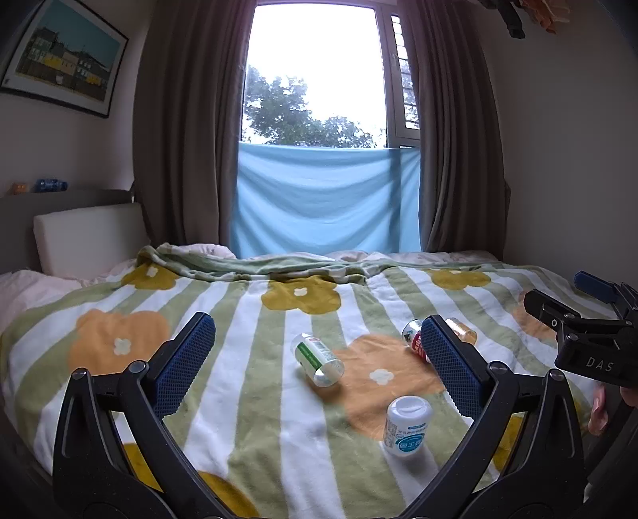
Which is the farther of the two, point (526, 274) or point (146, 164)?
point (146, 164)

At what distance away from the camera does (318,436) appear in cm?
27.6

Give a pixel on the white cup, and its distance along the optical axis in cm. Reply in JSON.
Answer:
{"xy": [408, 425], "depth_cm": 22.8}

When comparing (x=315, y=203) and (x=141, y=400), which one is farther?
(x=315, y=203)

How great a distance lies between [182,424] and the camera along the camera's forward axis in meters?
0.258

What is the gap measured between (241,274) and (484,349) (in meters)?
0.793

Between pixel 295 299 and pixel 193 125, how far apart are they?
3.066 ft

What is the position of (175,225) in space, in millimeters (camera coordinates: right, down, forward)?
(-728, -105, 1092)

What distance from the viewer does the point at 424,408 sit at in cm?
24.5

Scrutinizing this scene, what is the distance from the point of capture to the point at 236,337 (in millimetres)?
524

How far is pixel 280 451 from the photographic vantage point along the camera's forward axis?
0.240 metres

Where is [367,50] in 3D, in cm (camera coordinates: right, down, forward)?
(31.6, -126.0, 119.8)

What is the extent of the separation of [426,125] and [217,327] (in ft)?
4.405

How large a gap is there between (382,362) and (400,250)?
1.078 meters

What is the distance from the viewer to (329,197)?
4.370ft

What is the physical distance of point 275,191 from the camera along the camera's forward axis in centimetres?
129.0

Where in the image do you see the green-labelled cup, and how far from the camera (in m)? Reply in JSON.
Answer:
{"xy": [317, 359], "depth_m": 0.392}

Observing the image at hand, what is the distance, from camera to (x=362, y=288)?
2.579 ft

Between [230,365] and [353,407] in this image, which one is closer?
[353,407]
